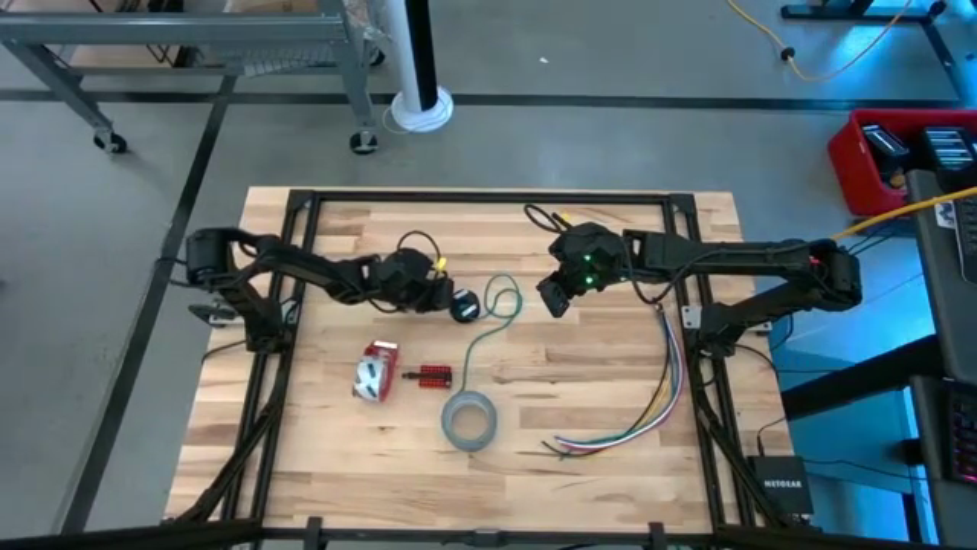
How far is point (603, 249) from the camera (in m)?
0.761
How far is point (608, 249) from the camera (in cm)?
76.5
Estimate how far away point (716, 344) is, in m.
0.922
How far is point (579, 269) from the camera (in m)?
0.853
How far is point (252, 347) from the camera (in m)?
0.943
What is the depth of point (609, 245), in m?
0.758
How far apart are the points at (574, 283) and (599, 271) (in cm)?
5.8
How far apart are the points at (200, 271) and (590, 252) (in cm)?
57.1
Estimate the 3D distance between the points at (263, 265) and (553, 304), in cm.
46.4
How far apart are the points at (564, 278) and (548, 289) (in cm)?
6.0
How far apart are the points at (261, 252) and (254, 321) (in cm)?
22.0
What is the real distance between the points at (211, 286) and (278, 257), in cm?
10.1
